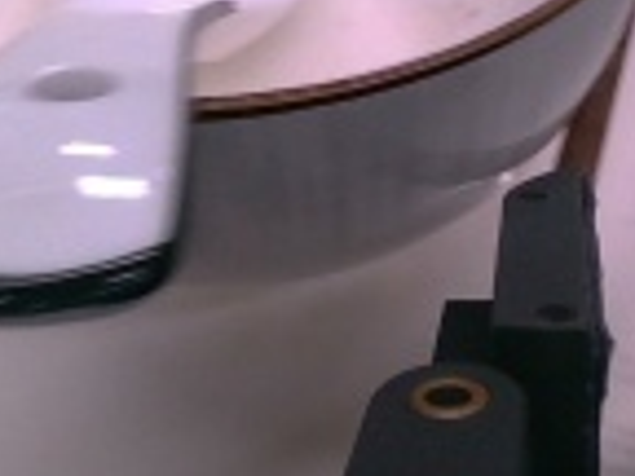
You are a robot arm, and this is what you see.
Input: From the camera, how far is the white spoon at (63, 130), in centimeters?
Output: The camera is 7.2 centimeters from the white spoon at (63, 130).
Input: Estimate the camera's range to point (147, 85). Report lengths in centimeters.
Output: I'd estimate 7.8 centimeters.
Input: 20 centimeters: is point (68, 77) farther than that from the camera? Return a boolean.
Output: False
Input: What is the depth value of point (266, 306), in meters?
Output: Roughly 0.158 meters.
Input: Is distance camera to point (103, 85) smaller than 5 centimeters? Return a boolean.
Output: False
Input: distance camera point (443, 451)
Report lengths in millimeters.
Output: Close to 65 millimeters.
